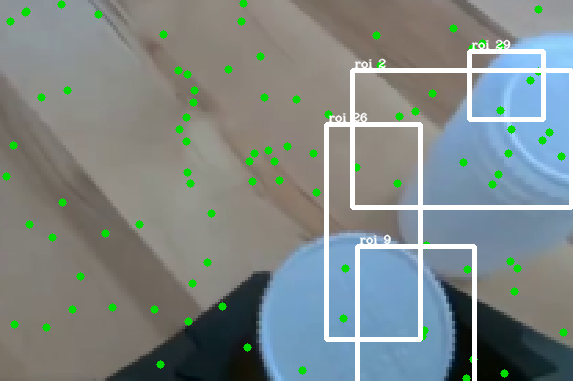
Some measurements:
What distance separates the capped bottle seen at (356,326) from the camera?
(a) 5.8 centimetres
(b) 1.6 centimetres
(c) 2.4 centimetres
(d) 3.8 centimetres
a
